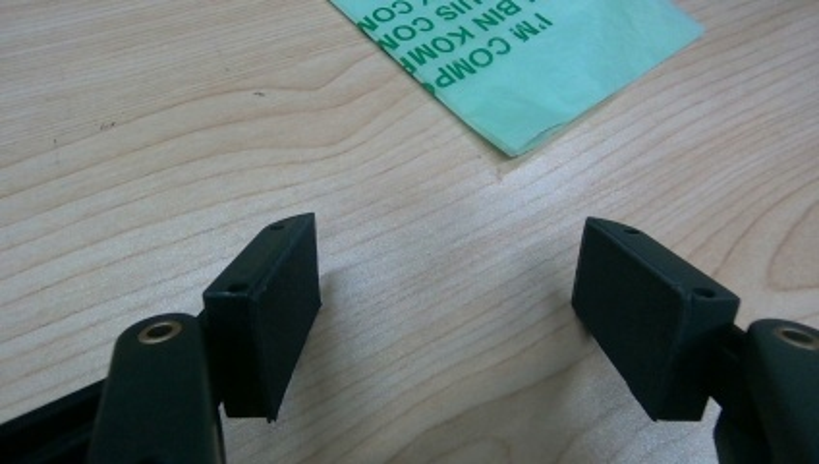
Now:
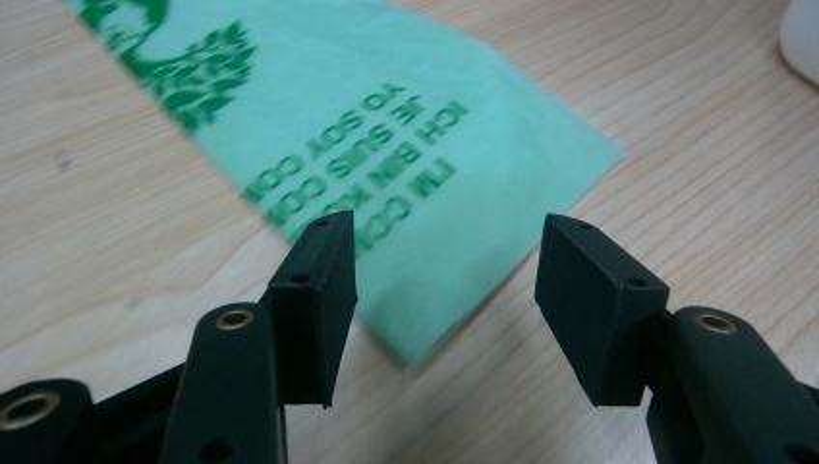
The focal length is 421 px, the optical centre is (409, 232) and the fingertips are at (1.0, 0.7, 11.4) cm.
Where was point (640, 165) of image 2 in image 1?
[718, 44]
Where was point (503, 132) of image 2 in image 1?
[595, 1]
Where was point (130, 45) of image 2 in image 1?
out of view
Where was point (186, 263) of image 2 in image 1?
[307, 71]
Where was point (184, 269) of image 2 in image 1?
[305, 75]
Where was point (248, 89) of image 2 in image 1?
out of view
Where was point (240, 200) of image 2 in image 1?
[356, 30]
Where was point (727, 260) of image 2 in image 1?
[794, 120]
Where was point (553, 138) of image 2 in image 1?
[640, 12]
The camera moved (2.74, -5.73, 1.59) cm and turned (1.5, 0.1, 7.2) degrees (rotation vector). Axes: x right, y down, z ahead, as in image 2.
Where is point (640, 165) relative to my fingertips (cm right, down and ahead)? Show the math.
In image 1: (718, 44)
Lens distortion: small
With the camera's turn undone = (718, 44) rotated by (-1.5, -0.1, -7.2) degrees = (688, 21)
Parallax in y = 21 - 165 = -144 px
Pixels from centre = 21 - 232 = -211 px
Depth = (focal length * move down - pixels from centre * move ahead) / parallax = (421 * (-5.73) - (-211) * 1.59) / (-144) = (-2412.33 - (-335.49)) / (-144) = -2076.84 / (-144) = 14.4 cm
Right of the camera = (x - centre x) * depth / focal length = (640 - 409) * 14.4 / 421 = 7.9 cm
Down from the camera = (y - centre y) * depth / focal length = (165 - 232) * 14.4 / 421 = -2.3 cm
Offset = (right, down, depth) - fingertips = (7.9, -2.3, 14.4) - (1.0, 0.7, 11.4) = (6.9, -3.0, 3.0) cm
Between the fingers? no
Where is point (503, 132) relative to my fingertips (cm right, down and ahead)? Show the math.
In image 1: (595, 1)
Lens distortion: small
With the camera's turn undone = (595, 1) rotated by (-1.5, -0.1, -7.2) degrees = (562, -6)
Parallax in y = -6 - 132 = -138 px
Pixels from centre = -6 - 232 = -238 px
Depth = (focal length * move down - pixels from centre * move ahead) / parallax = (421 * (-5.73) - (-238) * 1.59) / (-138) = (-2412.33 - (-378.42)) / (-138) = -2033.91 / (-138) = 14.7 cm
Right of the camera = (x - centre x) * depth / focal length = (503 - 409) * 14.7 / 421 = 3.3 cm
Down from the camera = (y - centre y) * depth / focal length = (132 - 232) * 14.7 / 421 = -3.5 cm
Offset = (right, down, depth) - fingertips = (3.3, -3.5, 14.7) - (1.0, 0.7, 11.4) = (2.3, -4.2, 3.3) cm
Between the fingers? no
